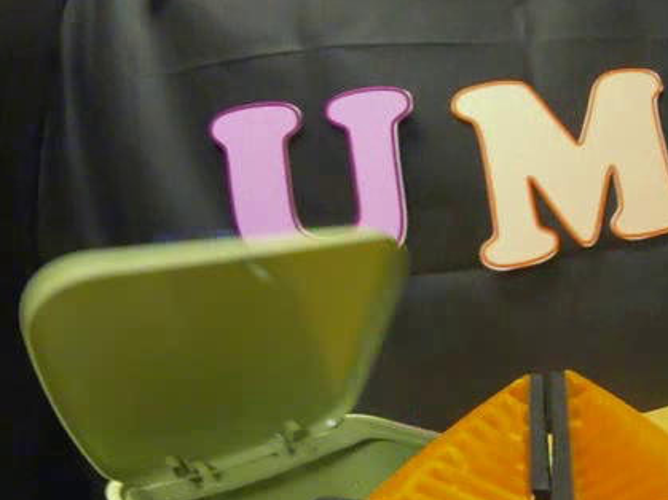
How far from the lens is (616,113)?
24.03 inches

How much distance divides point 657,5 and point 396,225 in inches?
22.55

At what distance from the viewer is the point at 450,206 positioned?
0.655m

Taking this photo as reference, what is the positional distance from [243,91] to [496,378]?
57.3cm

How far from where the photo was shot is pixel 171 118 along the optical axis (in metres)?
0.721

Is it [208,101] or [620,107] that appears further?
[208,101]

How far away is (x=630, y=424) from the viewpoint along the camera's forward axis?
0.102 m

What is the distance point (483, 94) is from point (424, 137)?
0.354ft

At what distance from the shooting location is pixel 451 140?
65.0 cm

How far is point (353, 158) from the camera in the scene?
0.669 metres

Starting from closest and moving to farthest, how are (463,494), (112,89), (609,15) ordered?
(463,494)
(609,15)
(112,89)

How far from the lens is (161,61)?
72.4 centimetres

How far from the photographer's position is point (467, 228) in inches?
25.74

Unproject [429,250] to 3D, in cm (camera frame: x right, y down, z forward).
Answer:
(12.5, 0.1, 66.5)

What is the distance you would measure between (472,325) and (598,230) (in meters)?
0.230

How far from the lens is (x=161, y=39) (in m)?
0.724

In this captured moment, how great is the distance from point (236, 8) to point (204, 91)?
0.152m

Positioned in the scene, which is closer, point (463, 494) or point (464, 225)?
point (463, 494)

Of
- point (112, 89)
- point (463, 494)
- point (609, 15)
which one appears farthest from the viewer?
point (112, 89)

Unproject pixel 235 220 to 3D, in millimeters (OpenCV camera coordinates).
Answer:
(-139, -40, 707)

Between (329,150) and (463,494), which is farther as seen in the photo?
(329,150)

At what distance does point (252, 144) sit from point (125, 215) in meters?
0.245

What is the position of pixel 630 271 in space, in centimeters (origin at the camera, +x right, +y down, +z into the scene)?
(40.3, 4.7, 62.3)
